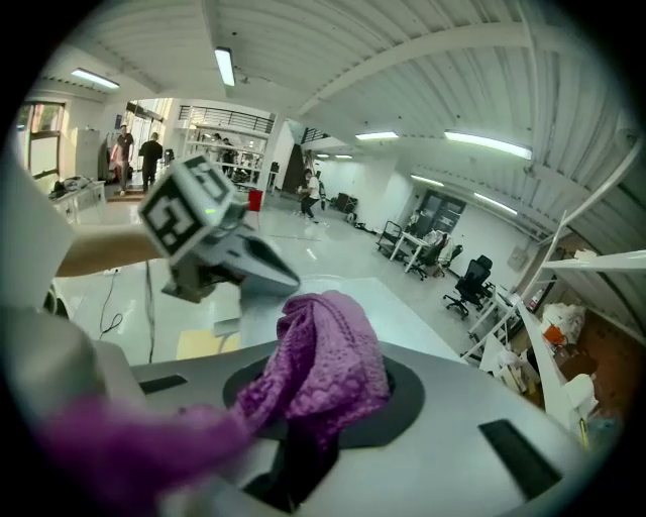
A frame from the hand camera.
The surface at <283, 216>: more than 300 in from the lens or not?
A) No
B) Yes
A)
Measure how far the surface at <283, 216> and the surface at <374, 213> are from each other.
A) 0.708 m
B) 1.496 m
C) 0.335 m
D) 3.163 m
D)
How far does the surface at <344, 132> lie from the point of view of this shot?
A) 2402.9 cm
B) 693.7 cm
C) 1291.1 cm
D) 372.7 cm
D)
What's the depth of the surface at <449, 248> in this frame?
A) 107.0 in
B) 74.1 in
A)
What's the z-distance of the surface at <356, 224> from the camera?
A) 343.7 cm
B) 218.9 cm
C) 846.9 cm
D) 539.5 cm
D)
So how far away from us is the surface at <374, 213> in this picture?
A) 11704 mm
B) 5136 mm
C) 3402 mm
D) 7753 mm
B)
